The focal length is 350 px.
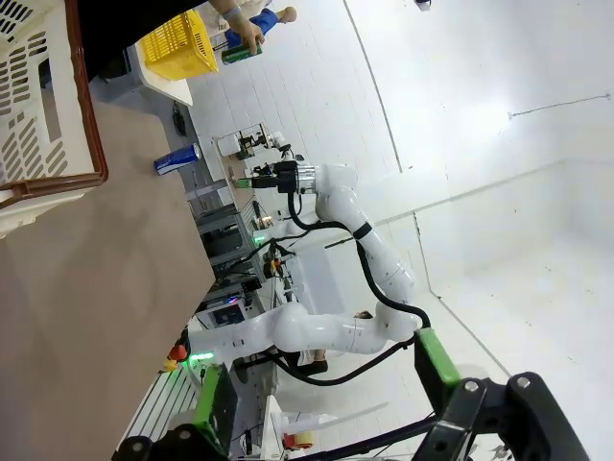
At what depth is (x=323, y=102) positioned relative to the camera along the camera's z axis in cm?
354.8

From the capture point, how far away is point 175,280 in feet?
3.027

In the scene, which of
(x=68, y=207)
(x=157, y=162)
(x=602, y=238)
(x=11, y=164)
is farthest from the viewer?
(x=602, y=238)

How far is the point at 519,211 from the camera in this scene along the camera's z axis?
12.495 ft

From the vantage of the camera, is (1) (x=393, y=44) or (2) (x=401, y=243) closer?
(1) (x=393, y=44)

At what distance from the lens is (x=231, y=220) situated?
240.2 centimetres

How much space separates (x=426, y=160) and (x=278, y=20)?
2228mm

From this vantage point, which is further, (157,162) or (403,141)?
(403,141)

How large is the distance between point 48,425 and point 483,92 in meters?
4.383

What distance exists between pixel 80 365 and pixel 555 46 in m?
4.819

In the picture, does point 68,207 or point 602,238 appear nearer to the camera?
point 68,207

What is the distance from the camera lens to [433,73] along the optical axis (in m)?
3.393

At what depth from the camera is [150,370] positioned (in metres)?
0.637

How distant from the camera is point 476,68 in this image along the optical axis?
3.329 metres

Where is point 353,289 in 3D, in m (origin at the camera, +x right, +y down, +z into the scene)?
(0.619, 0.608, 4.048)

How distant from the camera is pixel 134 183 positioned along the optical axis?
0.829 meters

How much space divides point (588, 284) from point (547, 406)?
161.42 inches

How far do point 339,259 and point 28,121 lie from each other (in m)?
3.735

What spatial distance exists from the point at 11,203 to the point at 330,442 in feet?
9.821

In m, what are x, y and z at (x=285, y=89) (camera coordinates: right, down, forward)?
(-0.170, -1.593, 3.514)

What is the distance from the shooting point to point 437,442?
78 mm

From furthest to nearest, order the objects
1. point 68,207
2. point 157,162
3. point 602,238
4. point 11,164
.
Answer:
1. point 602,238
2. point 157,162
3. point 68,207
4. point 11,164

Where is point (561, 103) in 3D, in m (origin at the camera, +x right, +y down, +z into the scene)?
(3.229, -1.669, 3.217)
